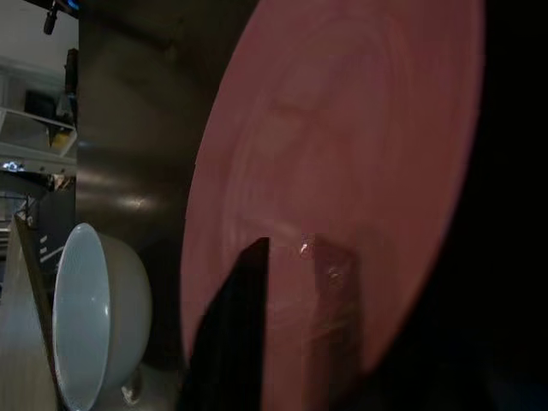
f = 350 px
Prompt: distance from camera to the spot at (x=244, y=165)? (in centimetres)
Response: about 18.8 centimetres

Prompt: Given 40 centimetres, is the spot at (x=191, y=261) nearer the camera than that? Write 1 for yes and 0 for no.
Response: 1

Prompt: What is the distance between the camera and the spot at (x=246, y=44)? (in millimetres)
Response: about 184 millimetres

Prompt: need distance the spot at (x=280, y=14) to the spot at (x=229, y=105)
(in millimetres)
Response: about 54 millimetres

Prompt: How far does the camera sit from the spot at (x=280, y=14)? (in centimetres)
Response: about 16.6 centimetres

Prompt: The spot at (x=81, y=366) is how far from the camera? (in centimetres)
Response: about 27.9 centimetres

